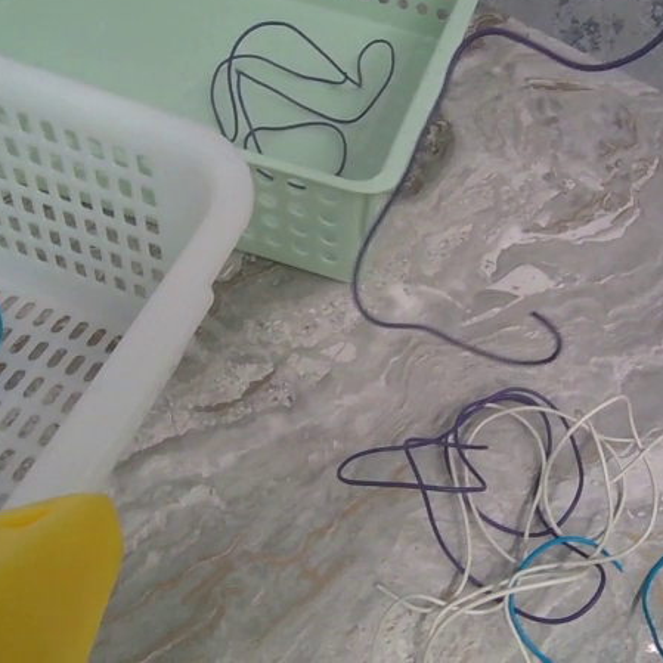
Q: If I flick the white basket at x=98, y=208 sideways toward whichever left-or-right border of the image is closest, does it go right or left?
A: Left
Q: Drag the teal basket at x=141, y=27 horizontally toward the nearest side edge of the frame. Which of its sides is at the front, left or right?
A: Left
